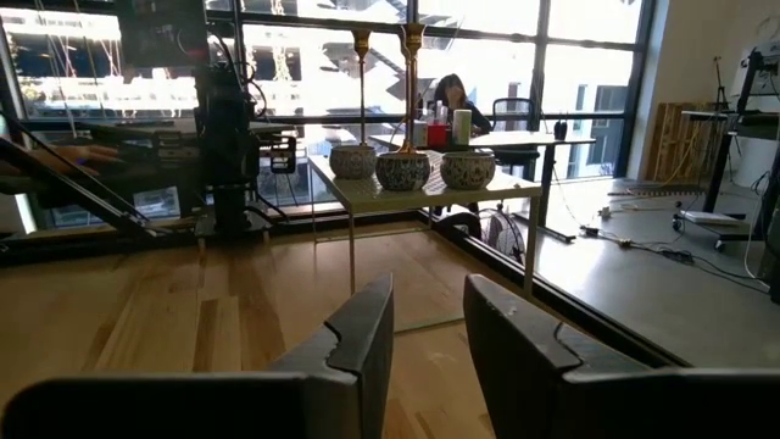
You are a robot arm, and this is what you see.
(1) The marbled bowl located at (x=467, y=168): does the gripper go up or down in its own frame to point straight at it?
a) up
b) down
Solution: b) down
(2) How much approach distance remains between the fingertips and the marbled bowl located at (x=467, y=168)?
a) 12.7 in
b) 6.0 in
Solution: a) 12.7 in
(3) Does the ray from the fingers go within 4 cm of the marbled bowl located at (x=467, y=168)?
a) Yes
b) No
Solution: b) No
